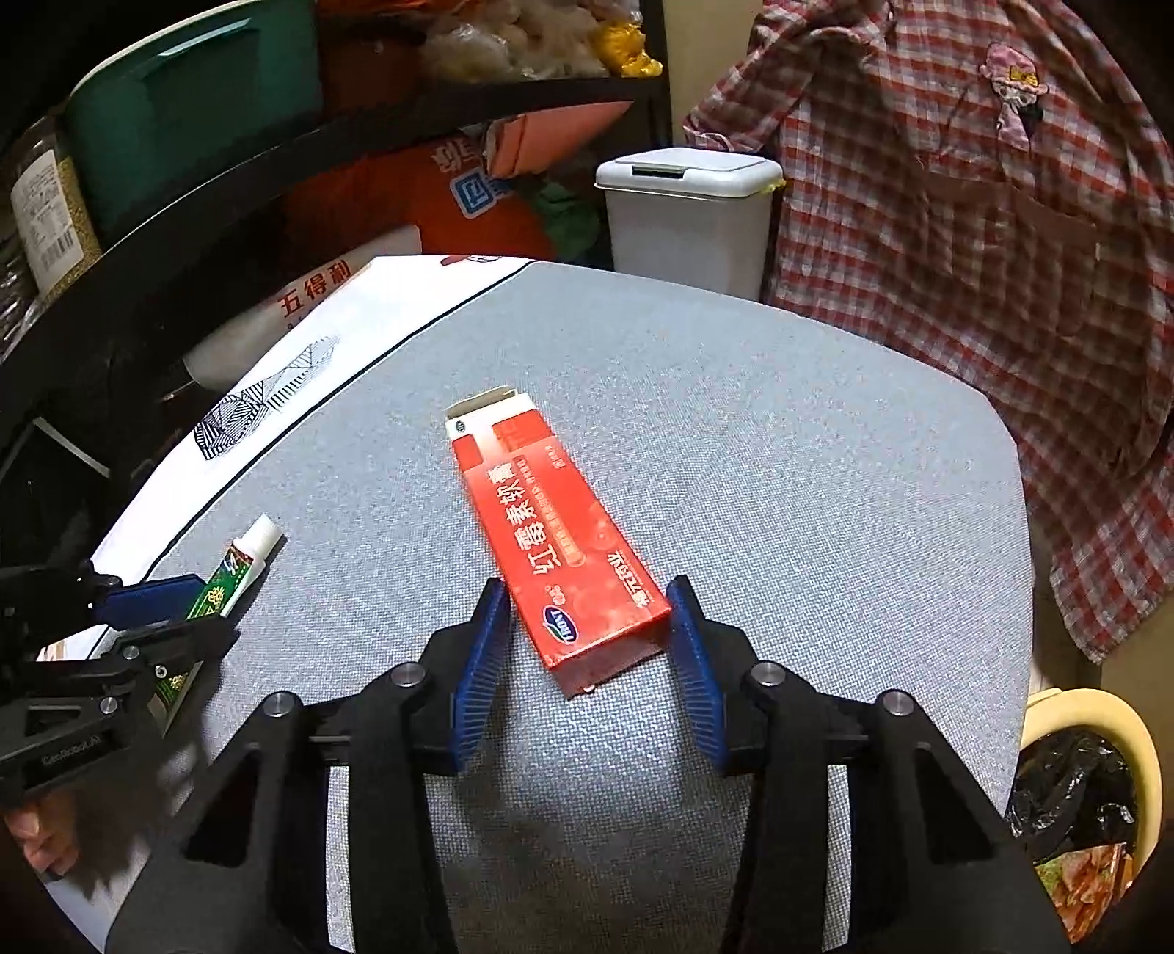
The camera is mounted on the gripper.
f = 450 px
To grasp the red carton, what opening width is needed?
=> 3 centimeters
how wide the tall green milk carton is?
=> I can't answer that: there isn't a tall green milk carton in the photo.
